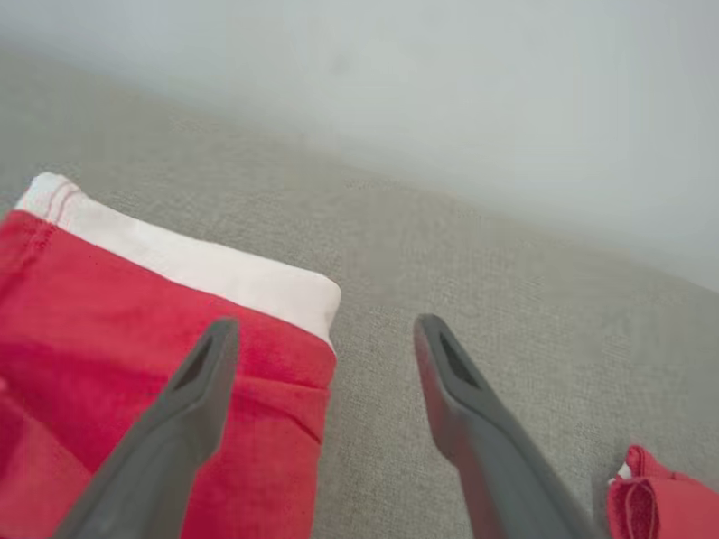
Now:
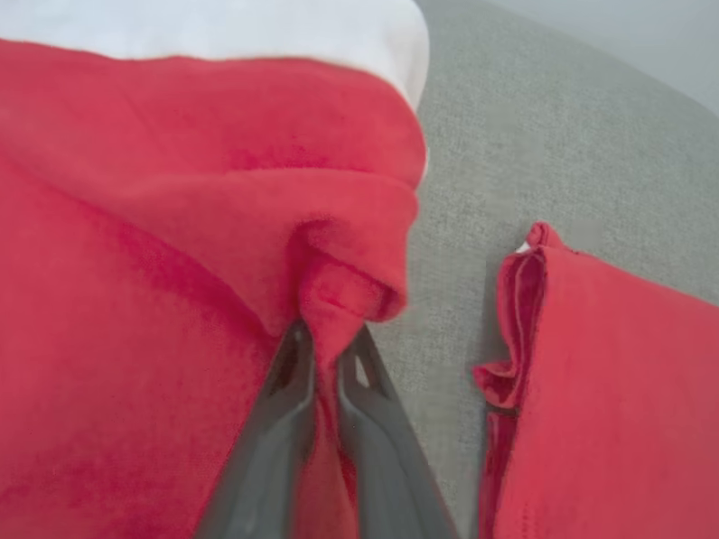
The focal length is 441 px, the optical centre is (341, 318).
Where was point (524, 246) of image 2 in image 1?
[625, 468]
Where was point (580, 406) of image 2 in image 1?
out of view
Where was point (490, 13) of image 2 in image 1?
[558, 251]
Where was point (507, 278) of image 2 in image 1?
[616, 504]
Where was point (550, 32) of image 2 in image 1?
[610, 263]
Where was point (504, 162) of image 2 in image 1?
[591, 383]
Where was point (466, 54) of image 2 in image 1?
[544, 289]
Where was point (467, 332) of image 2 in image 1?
out of view
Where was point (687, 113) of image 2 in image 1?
out of view
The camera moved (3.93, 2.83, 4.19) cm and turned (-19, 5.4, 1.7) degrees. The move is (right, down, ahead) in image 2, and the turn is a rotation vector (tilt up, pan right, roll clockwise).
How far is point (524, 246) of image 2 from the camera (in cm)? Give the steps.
In image 1: (625, 468)
Lens distortion: small
With the camera's turn undone = (625, 468) rotated by (19, -5.4, -1.7) degrees = (559, 306)
Disparity in y = 306 - 246 = 60 px
Pixels from centre = 306 - 318 = -12 px
Depth = (focal length × move down - pixels from centre × move ahead) / disparity = (441 × 2.83 - (-12) × 4.19) / 60 = (1248.03 - (-50.28)) / 60 = 1298.31 / 60 = 21.6 cm
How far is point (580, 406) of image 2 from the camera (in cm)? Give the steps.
In image 1: out of view, so can't triangulate
Estimated depth ≈ 17.6 cm
